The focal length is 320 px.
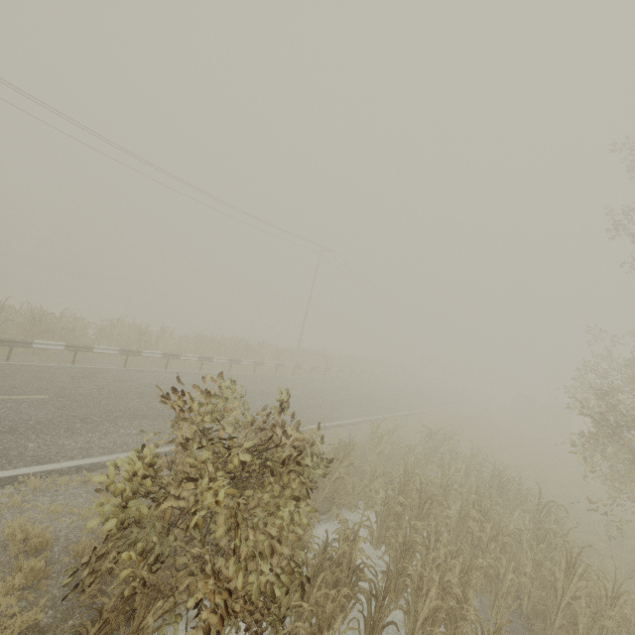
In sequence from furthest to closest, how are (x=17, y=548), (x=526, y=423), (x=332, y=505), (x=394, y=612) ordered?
(x=526, y=423), (x=332, y=505), (x=394, y=612), (x=17, y=548)

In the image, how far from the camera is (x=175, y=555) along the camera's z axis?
17.1 feet

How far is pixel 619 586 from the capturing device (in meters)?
6.18

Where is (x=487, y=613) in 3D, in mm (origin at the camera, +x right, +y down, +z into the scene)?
(3609, 6282, 6734)

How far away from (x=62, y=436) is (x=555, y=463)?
80.3ft

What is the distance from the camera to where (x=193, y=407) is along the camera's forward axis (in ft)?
14.6

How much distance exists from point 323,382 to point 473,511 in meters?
16.8

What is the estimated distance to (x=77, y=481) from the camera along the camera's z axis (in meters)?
6.65

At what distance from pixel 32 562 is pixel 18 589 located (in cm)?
33

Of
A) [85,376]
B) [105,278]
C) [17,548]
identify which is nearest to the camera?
[17,548]

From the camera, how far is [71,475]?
22.5ft

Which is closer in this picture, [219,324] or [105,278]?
[219,324]

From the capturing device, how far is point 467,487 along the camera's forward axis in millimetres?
10406

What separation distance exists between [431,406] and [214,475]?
88.0ft

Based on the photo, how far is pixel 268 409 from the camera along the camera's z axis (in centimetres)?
1423

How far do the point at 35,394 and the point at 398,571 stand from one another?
35.4 ft

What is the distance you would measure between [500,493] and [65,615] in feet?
36.0

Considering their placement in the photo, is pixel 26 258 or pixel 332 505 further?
pixel 26 258

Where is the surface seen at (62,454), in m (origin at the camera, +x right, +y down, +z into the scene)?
(-5.81, 3.12, 7.21)

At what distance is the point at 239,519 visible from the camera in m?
3.90

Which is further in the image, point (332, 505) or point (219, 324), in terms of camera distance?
point (219, 324)

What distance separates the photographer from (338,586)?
5125 millimetres
